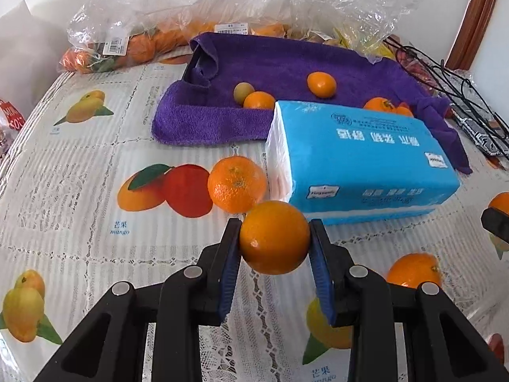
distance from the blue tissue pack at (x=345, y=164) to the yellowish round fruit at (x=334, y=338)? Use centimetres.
From the blue tissue pack at (x=345, y=164) to the yellowish round fruit at (x=334, y=338) it is 11.4 cm.
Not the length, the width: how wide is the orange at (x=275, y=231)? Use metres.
The true width of the orange at (x=275, y=231) is 0.030 m.
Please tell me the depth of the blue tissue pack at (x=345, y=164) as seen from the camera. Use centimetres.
Looking through the camera, the blue tissue pack at (x=345, y=164) is about 14.9 cm away.
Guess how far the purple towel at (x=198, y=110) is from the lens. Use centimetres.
Looking through the camera, the purple towel at (x=198, y=110) is about 19.6 cm away.
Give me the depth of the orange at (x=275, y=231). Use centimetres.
In camera coordinates, the orange at (x=275, y=231) has a depth of 9.6 cm.
